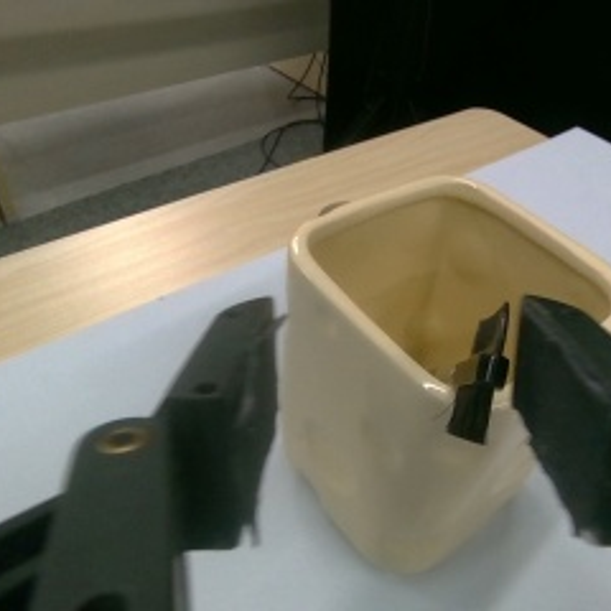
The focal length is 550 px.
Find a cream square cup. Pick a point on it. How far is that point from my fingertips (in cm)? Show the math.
Where the fingertips would meet: at (391, 342), depth: about 11.4 cm
Cream square cup: at (431, 250), depth: about 20.7 cm
Ahead = object depth - fingertip depth = 20.7 - 11.4 = 9.3 cm
Right of the fingertips: about 2.3 cm
Down from the fingertips: about -2.8 cm
Total distance = sqrt(ahead^2 + right^2 + down^2) = sqrt(9.3^2 + 2.3^2 + (-2.8)^2) = 10.0 cm
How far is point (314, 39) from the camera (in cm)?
163.1
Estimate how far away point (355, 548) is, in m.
0.204
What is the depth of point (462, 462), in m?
0.138
